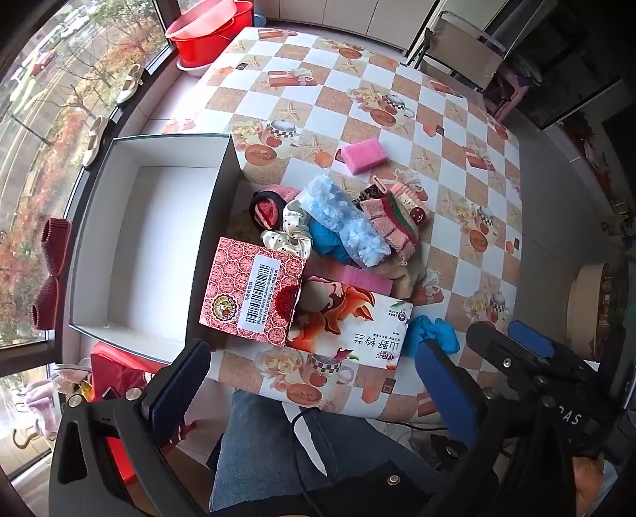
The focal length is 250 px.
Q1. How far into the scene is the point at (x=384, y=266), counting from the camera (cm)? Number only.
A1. 32.5

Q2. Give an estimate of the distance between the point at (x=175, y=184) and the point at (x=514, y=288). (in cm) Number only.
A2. 68.2

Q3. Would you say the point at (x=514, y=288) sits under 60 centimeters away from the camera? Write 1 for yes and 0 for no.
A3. 1

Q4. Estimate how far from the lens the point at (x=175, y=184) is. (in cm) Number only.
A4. 33.3

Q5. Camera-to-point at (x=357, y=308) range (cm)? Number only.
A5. 28.7

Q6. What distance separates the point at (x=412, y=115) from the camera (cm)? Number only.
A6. 39.2

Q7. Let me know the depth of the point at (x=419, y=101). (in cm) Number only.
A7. 39.6

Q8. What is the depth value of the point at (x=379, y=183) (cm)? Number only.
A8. 30.7

